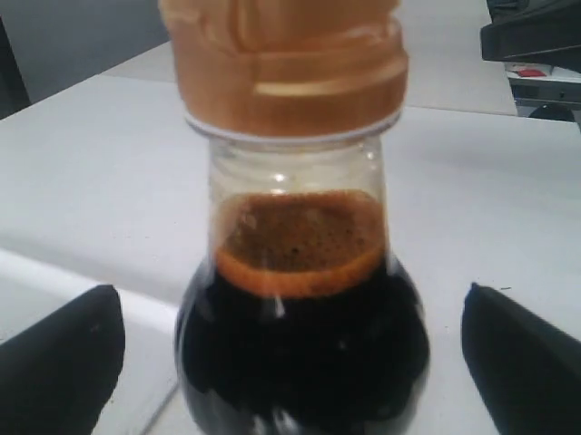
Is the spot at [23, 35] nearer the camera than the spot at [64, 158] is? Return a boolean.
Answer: False
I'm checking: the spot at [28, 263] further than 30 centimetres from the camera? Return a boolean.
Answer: True
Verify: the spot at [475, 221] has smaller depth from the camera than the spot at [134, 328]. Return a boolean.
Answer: False
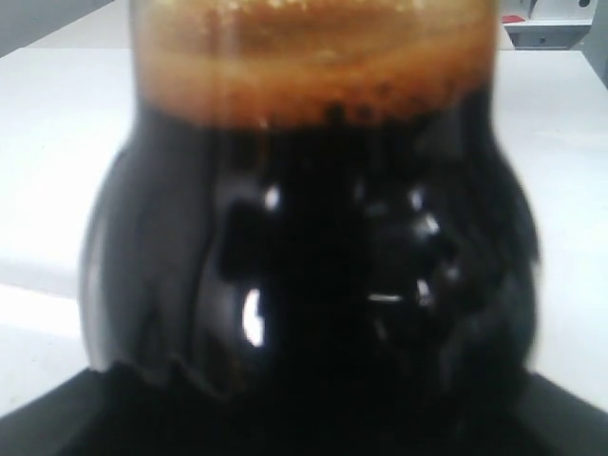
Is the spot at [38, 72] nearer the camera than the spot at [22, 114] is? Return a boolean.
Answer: False
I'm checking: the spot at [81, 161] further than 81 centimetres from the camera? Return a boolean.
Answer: False
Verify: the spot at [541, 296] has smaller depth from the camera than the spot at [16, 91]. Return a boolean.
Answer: True
